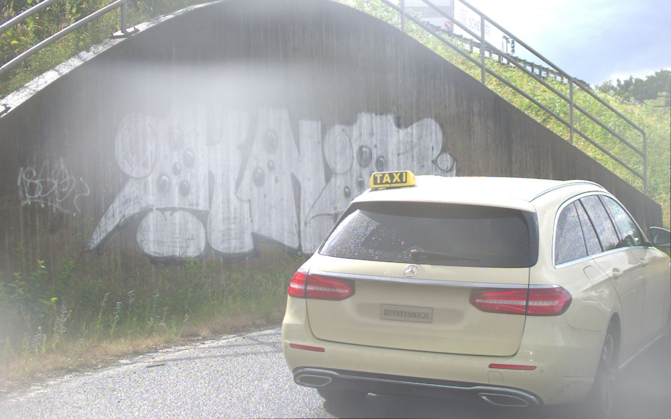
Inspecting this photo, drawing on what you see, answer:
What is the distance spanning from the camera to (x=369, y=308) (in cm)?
650

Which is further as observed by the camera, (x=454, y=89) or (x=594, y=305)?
(x=454, y=89)

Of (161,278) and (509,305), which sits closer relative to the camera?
(509,305)

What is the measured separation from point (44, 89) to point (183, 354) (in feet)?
12.2

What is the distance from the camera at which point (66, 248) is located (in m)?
12.0

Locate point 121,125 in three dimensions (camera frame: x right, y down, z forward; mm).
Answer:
(-2260, -847, 12773)

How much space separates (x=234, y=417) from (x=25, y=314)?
4254 mm

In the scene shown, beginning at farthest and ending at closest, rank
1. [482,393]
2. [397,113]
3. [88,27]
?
[397,113], [88,27], [482,393]

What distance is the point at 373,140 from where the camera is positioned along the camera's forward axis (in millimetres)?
16427

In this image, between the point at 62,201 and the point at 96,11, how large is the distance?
3457 mm

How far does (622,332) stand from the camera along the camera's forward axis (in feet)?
23.8

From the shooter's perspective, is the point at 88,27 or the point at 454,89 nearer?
the point at 88,27

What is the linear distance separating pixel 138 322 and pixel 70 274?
82cm

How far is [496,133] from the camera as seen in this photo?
18390 millimetres

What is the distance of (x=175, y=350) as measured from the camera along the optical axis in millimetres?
9823

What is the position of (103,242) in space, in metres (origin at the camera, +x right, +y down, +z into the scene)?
(-2.39, 0.38, 12.47)

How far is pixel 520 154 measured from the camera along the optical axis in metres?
18.8

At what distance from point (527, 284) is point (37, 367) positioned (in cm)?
416

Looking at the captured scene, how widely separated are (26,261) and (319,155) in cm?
538

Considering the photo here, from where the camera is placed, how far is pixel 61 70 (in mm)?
12628

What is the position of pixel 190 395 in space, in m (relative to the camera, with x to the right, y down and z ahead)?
(-0.95, 1.26, 8.00)

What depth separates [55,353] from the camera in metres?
9.52

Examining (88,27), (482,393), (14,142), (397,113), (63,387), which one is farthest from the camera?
(397,113)
